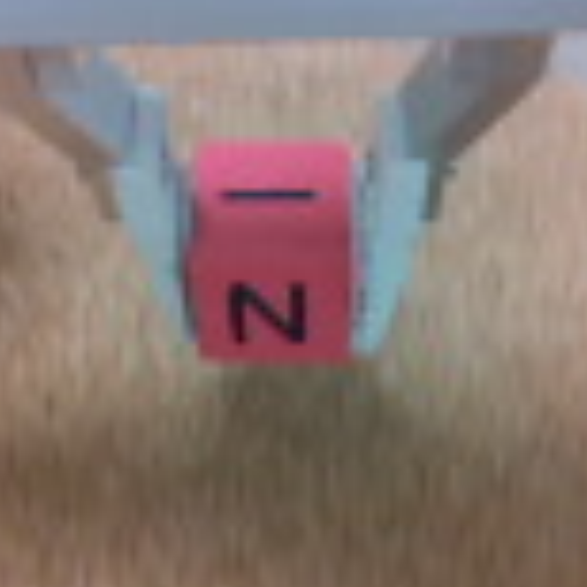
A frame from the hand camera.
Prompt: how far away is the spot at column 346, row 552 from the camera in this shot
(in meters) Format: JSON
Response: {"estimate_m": 0.200}

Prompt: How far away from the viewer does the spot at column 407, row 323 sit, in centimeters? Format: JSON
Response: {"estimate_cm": 23.5}

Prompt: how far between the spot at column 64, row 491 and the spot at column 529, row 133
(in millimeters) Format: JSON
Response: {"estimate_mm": 189}

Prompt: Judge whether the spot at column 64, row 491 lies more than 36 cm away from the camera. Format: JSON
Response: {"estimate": false}

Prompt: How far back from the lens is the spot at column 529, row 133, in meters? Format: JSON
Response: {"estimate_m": 0.277}

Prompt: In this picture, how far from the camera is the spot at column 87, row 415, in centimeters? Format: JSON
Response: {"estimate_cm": 21.9}

